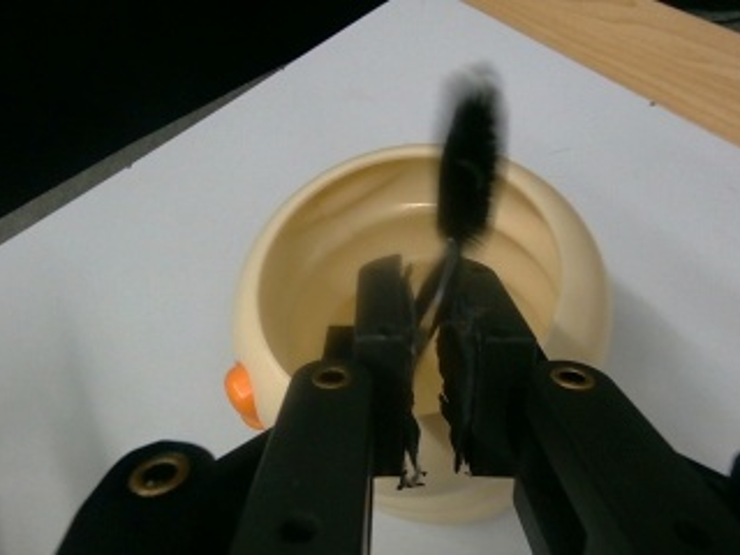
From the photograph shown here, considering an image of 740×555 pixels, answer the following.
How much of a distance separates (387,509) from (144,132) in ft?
3.91

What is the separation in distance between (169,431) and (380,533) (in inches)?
4.21

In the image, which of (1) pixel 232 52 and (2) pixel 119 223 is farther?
(1) pixel 232 52

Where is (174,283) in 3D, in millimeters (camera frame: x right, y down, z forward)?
(-107, 3, 274)

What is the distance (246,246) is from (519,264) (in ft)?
0.53

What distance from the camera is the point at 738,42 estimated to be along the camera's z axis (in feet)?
0.99

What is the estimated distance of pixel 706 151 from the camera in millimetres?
243

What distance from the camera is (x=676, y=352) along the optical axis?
19.8cm

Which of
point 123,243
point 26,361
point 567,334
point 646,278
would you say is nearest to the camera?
point 567,334

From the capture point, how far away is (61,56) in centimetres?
95.3

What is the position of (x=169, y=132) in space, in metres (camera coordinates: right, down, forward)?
(-0.477, -0.345, 1.195)

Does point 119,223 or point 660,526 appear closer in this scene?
point 660,526

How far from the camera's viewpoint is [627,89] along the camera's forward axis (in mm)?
277

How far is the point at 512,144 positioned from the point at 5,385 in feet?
0.98

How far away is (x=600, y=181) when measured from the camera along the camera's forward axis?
0.25 meters

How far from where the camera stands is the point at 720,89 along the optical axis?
288mm

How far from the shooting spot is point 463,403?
0.260 feet

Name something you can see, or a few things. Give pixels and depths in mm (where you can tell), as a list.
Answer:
- small black brush (472, 156)
- cream ribbed cup (315, 246): 167 mm
